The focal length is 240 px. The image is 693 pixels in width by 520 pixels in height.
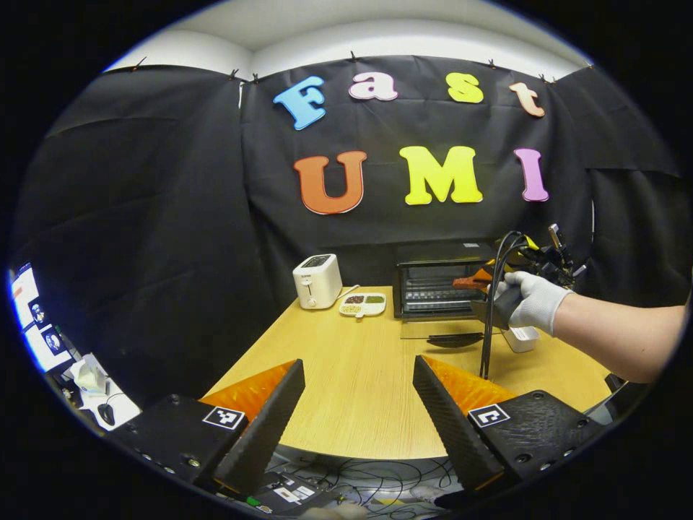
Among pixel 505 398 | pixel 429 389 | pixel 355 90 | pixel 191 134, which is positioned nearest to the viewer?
pixel 505 398

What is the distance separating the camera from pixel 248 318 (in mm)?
939

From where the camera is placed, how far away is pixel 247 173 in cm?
88.0

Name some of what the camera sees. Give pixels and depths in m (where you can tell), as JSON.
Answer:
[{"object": "white tray", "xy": [522, 336], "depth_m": 0.392}, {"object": "white toaster", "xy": [317, 280], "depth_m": 0.723}, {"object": "black electric oven", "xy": [439, 289], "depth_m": 0.691}, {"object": "food", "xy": [468, 283]}, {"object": "sectioned plate", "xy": [363, 303], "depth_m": 0.739}]

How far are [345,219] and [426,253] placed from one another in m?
0.40

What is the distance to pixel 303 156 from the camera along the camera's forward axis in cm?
88.8

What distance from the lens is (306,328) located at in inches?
25.57

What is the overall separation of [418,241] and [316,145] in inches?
25.05

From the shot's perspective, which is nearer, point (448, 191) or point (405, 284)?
point (405, 284)

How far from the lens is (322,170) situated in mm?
895

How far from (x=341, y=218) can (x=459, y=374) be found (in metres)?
0.87

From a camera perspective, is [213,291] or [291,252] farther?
[291,252]

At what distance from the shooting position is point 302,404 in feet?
1.16

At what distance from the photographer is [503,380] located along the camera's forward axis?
0.32 meters

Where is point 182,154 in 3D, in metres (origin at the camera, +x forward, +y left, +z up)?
(0.620, 0.629, 0.457)

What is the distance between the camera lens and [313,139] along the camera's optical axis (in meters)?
0.87

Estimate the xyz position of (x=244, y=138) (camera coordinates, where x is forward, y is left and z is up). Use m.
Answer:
(0.833, 0.470, 0.623)

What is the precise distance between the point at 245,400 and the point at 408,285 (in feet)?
2.32
